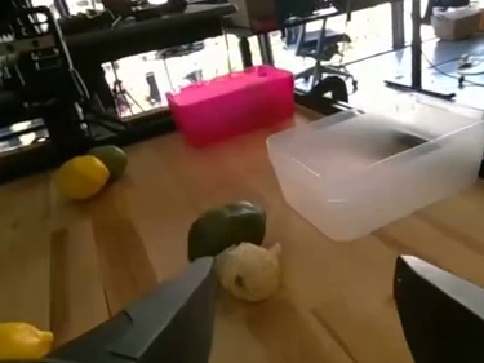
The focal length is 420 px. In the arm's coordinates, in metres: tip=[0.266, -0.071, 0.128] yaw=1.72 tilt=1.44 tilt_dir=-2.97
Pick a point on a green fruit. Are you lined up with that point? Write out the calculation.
Green fruit: pixel (229, 228)
Spot straight below the gripper: below the image
Offset right in the image ≈ -0.061 m
Offset up in the image ≈ 0.199 m
Image right, in the arm's axes = (cos(yaw), sin(yaw)) = (cos(1.72), sin(1.72)) = (-0.149, 0.989)
Image up, in the arm's axes = (-sin(yaw), cos(yaw)) = (-0.989, -0.149)
Move = offset right · image right + offset up · image up = -0.061 · (-0.149, 0.989) + 0.199 · (-0.989, -0.149) = (-0.188, -0.090) m
New position = tip + move = (0.266, -0.071) + (-0.188, -0.090) = (0.078, -0.161) m
Length of the move = √((-0.188)² + (-0.090)²) = 0.208 m
Lined up (within 0.02 m)? 0.208 ≥ 0.02, so no
